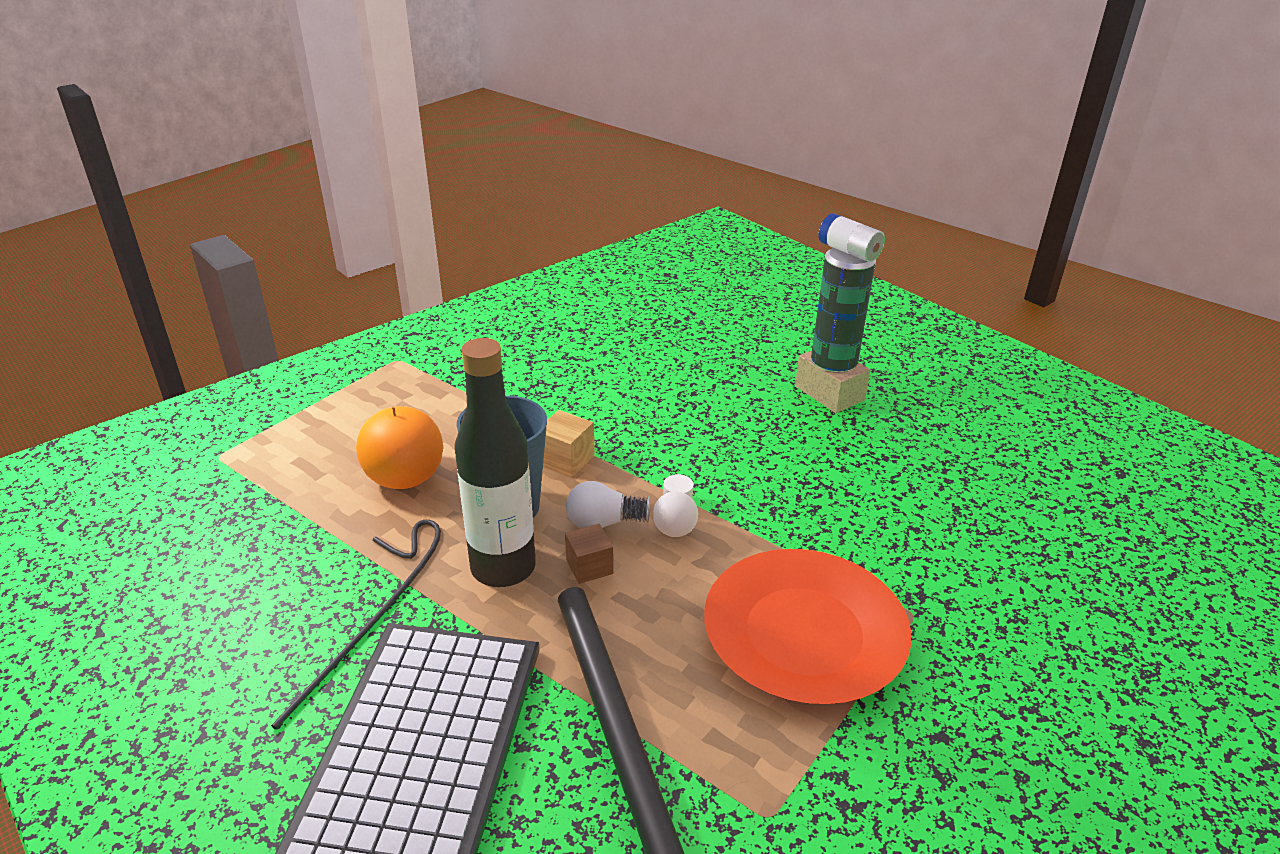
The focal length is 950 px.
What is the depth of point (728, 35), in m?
3.963
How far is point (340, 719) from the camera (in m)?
0.720
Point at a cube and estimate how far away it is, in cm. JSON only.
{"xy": [589, 553], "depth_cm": 83.7}
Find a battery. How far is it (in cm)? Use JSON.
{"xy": [851, 237], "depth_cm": 97.8}
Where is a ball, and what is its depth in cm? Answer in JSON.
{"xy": [675, 514], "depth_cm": 87.8}
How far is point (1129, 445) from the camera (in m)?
1.032
